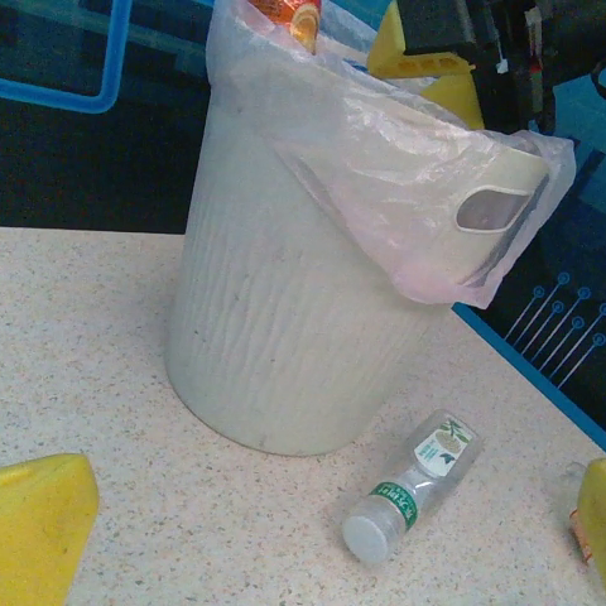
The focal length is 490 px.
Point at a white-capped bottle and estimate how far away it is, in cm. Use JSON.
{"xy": [423, 472], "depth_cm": 39.0}
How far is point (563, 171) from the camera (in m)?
0.32
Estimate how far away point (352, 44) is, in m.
0.46
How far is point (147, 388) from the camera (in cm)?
42.8
